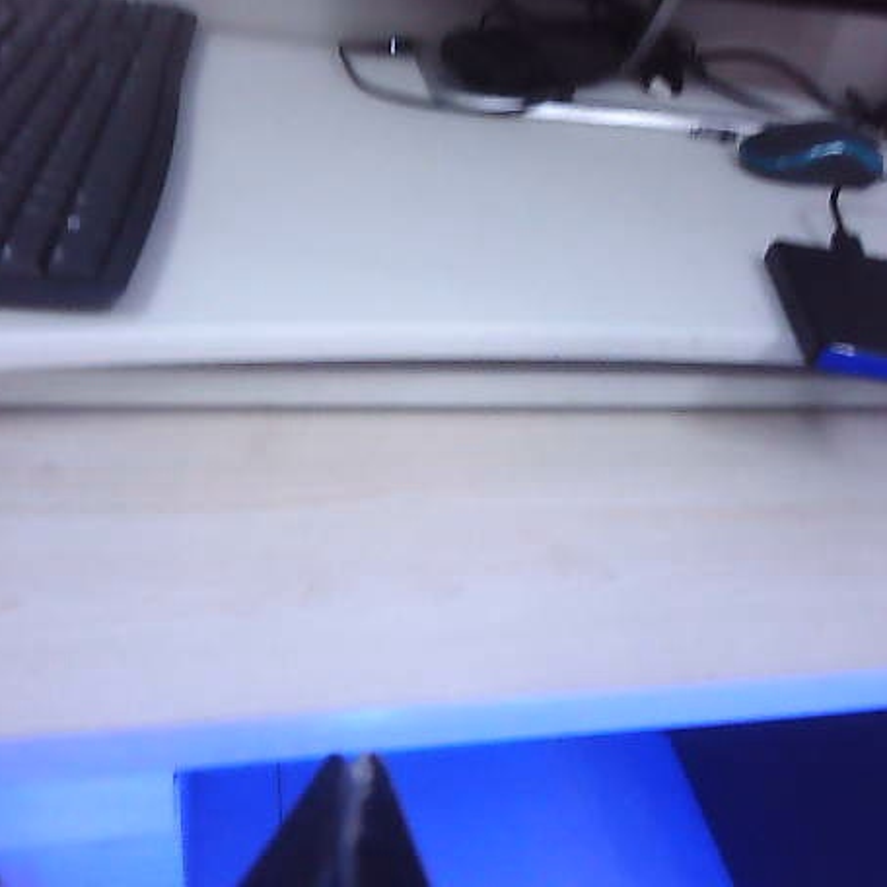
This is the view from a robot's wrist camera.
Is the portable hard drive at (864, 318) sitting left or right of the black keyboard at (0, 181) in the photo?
right
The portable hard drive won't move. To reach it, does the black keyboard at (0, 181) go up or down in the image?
down
